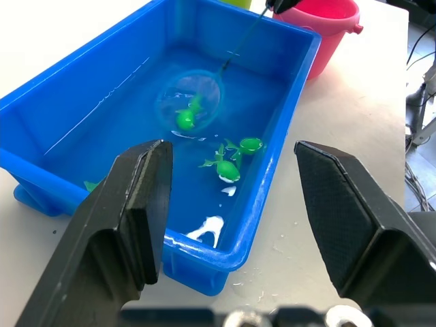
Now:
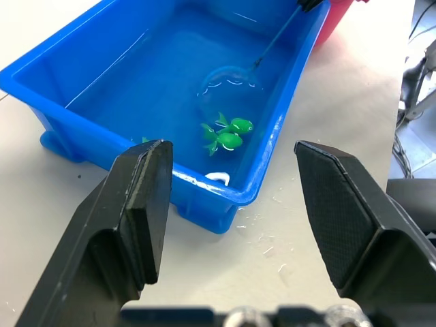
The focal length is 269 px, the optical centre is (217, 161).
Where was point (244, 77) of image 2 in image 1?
[234, 116]
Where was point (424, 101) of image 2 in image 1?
[429, 126]
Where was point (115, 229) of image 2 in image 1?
on the gripper
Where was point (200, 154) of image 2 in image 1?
[189, 201]
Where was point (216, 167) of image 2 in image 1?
[207, 216]
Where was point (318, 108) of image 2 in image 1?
[318, 143]
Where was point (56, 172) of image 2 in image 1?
[29, 228]
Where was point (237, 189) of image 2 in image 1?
[223, 250]
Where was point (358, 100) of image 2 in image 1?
[361, 131]
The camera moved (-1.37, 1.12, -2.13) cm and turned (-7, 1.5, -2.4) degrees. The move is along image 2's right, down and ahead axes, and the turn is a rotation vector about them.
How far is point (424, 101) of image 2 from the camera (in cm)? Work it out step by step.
Same point in image 1: (429, 126)
Lens distortion: too large to triangulate
Depth ≈ 108.2 cm
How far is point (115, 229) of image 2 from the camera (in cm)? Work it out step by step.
Same point in image 1: it moves with the camera, so can't triangulate
Depth ≈ 5.3 cm
